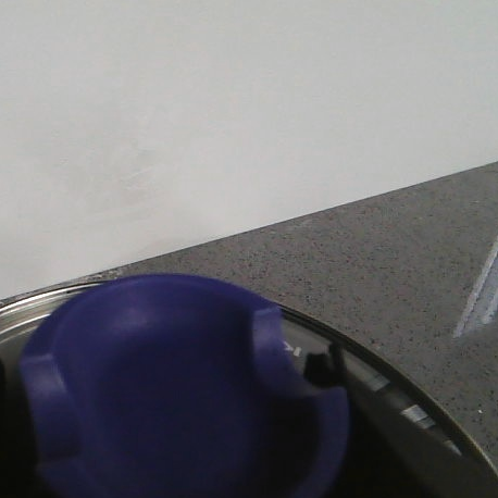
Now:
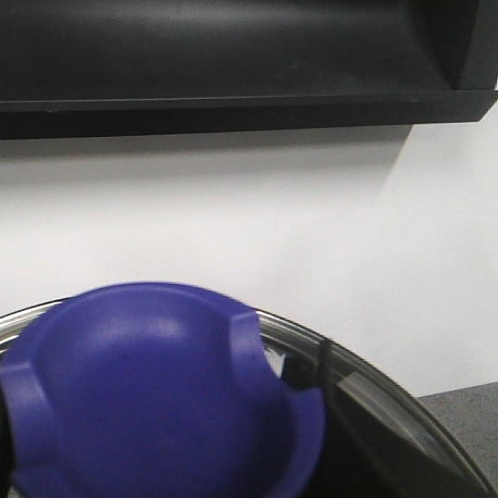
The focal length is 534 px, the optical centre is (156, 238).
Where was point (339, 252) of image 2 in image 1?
[211, 28]
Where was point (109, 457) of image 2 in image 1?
moved
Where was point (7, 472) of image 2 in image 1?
on the gripper
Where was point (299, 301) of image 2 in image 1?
[162, 101]
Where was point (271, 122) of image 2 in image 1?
out of view
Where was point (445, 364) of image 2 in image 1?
[338, 174]
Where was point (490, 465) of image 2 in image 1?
[383, 278]
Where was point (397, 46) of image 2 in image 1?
out of view
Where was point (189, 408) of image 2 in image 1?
moved
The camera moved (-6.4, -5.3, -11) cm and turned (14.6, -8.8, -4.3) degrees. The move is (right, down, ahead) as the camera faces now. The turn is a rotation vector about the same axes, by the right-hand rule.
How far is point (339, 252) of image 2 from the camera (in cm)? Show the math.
Same point in image 1: (211, 28)
Lens distortion: small
With the camera's turn undone = (211, 28) rotated by (-14.6, 8.8, 4.3) degrees = (300, 178)
Disparity in y = 178 - 252 = -74 px
Pixels from centre = 178 - 238 = -60 px
Depth = (focal length * move down - pixels from centre * move ahead) / disparity = (534 * (-5.3) - (-60) * (-11)) / (-74) = (-2830.2 - 660) / (-74) = -3490.2 / (-74) = 47.2 cm
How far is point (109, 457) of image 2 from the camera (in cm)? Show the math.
Same point in image 1: it moved, so can't triangulate
Estimated depth ~ 10.3 cm
